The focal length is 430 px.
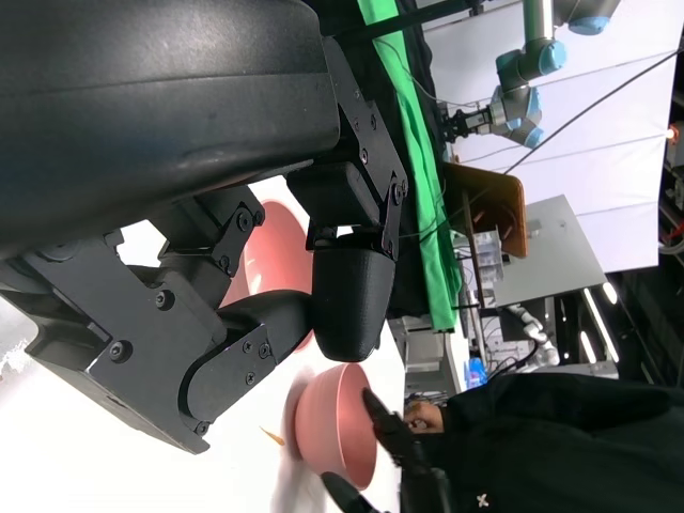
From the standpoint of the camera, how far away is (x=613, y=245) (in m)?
2.207

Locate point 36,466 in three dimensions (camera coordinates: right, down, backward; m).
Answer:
(-0.136, 0.092, -0.183)

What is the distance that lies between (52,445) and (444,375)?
4.525 feet

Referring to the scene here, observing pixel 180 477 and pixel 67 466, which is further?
pixel 180 477

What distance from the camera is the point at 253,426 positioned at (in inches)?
13.52

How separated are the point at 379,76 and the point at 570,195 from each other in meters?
1.550

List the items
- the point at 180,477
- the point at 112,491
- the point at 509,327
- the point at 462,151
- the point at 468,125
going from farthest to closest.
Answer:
the point at 509,327 > the point at 462,151 > the point at 468,125 > the point at 180,477 > the point at 112,491

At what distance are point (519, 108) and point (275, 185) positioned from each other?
1137mm

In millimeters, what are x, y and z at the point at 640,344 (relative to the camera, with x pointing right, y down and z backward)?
(3418, 1032, -4898)

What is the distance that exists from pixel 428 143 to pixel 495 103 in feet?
1.153

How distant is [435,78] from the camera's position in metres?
1.775

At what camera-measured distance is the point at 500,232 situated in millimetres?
1195

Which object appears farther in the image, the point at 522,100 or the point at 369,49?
the point at 522,100

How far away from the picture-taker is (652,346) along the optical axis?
4783 millimetres

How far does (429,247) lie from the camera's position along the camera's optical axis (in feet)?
3.526

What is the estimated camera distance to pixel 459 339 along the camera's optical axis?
160.7cm

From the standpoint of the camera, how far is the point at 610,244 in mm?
2206

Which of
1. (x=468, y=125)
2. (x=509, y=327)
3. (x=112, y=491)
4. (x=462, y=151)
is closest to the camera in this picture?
(x=112, y=491)

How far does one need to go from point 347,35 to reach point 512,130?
0.752 metres

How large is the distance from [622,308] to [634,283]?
328mm

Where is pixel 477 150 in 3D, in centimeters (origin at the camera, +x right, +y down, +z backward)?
(58.9, -48.5, -192.8)

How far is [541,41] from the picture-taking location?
1.215m

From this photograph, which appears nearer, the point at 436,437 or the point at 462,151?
the point at 436,437
